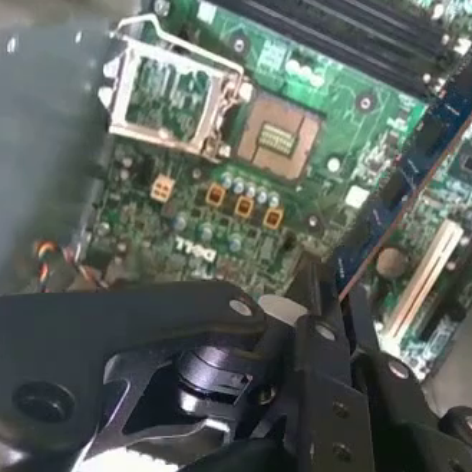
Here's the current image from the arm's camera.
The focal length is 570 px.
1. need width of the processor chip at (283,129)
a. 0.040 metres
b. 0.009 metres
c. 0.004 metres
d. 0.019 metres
a
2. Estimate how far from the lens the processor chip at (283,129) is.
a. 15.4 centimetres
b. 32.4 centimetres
b
